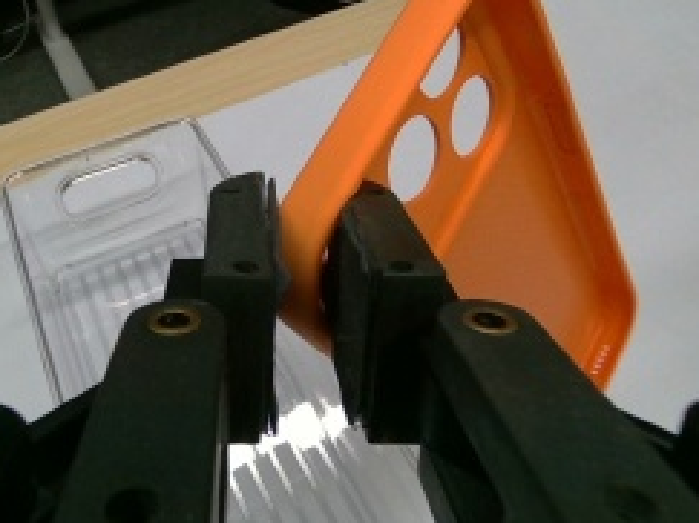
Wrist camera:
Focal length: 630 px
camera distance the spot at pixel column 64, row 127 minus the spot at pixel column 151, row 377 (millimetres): 372
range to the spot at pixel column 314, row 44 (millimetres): 510
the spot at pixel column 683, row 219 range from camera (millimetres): 373
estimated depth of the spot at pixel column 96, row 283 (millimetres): 323
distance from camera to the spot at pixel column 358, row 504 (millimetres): 263
